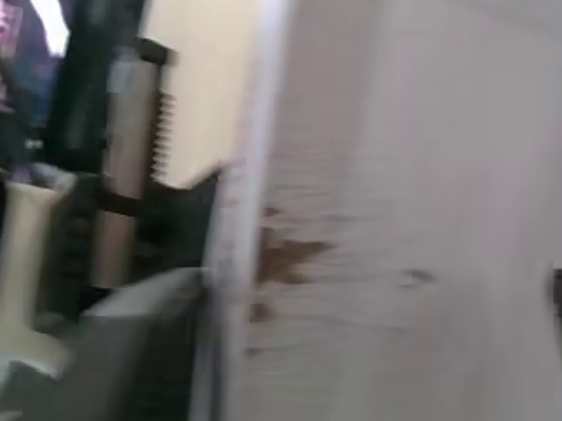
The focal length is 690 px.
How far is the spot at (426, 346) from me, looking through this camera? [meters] It's roughly 0.107 meters from the lens.
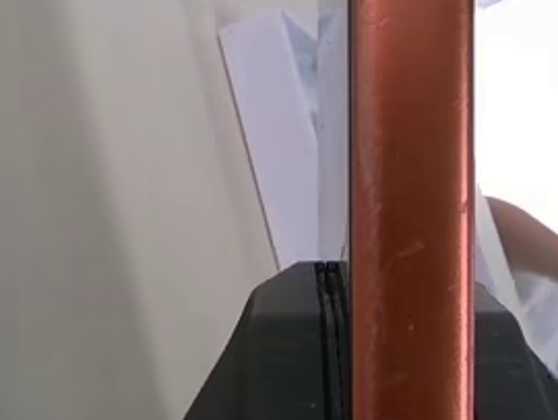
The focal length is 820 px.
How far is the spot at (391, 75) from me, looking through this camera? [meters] It's roughly 0.063 meters from the lens.
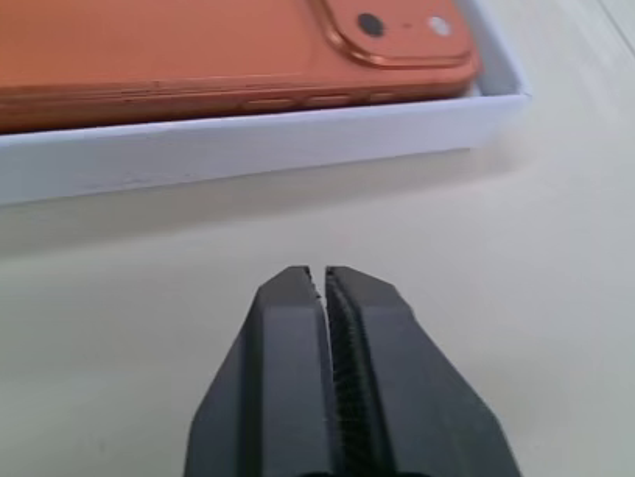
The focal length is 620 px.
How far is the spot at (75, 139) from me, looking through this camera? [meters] It's roughly 0.106 meters from the lens.
